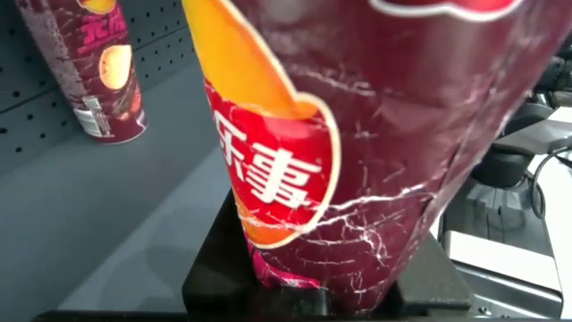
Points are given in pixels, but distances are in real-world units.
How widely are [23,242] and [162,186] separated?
11.4 cm

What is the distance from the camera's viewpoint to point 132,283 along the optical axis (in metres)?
0.222

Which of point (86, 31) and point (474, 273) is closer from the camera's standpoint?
point (86, 31)

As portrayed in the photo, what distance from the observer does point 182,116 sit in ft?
1.267

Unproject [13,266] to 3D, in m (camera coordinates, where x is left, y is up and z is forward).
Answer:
(0.204, -0.077, 0.219)

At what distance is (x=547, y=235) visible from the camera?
16.76 inches

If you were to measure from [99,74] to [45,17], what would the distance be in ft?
0.189

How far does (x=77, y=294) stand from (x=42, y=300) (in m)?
0.022

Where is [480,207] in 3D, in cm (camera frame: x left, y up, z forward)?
(-31.8, -7.0, 47.4)

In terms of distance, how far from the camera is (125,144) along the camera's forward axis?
33.0 cm

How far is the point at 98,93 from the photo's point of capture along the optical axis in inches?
11.24

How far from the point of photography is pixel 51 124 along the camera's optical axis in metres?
0.303

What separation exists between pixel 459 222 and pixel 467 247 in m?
0.050

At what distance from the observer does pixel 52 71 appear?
0.265 m

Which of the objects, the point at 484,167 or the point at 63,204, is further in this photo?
the point at 484,167

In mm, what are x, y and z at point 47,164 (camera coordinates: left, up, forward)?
(238, 1, 290)

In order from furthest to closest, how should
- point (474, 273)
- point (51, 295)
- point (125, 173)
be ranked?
point (474, 273), point (125, 173), point (51, 295)

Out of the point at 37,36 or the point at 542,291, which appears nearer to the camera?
the point at 37,36

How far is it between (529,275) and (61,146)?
59.3 centimetres

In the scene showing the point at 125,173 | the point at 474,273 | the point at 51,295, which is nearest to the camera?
the point at 51,295

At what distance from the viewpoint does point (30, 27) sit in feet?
0.772

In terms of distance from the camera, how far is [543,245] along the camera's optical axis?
16.36 inches

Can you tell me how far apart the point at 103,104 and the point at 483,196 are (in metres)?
0.565
